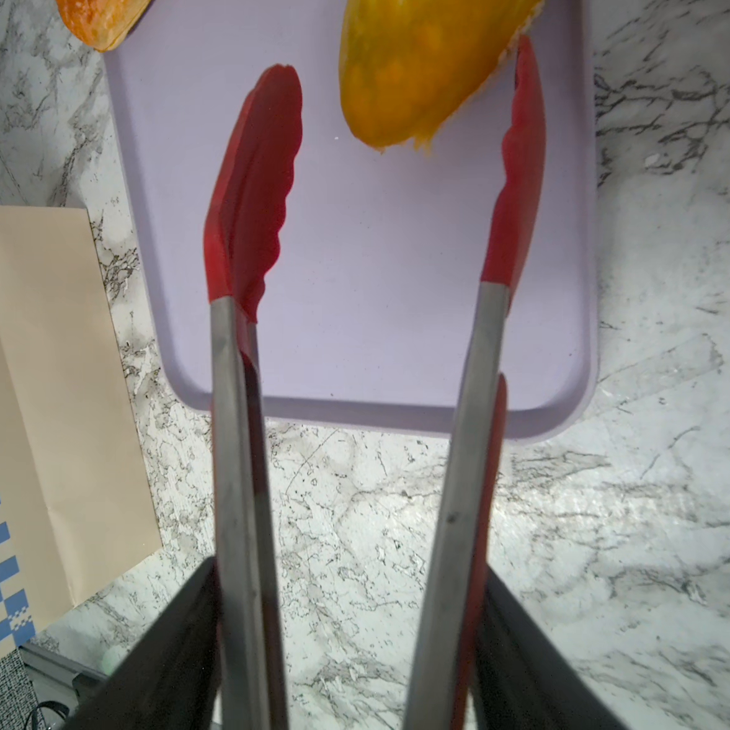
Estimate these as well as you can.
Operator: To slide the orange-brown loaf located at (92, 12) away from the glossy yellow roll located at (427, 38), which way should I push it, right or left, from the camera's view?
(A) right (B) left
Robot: (B) left
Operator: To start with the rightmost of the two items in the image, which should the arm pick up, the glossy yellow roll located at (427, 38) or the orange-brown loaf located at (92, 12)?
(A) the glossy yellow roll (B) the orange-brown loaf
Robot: (A) the glossy yellow roll
